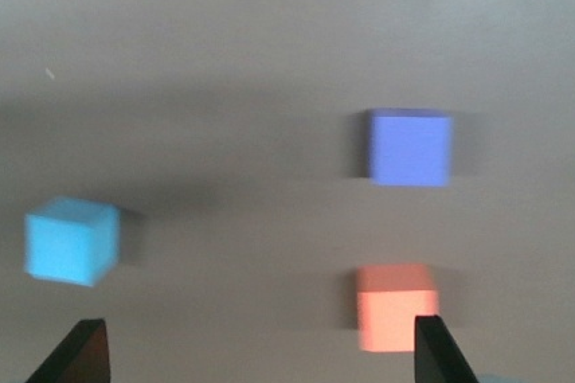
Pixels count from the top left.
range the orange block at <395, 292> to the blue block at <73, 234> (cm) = 29.9
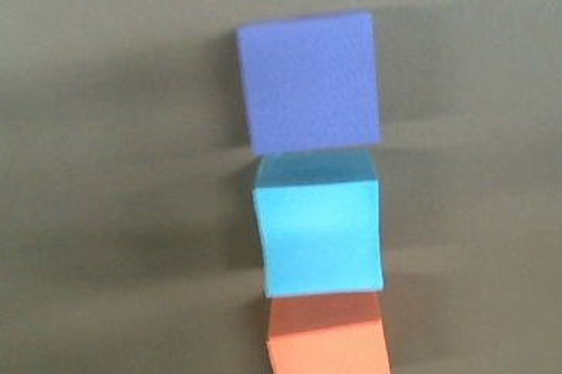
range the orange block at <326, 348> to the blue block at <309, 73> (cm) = 14.7
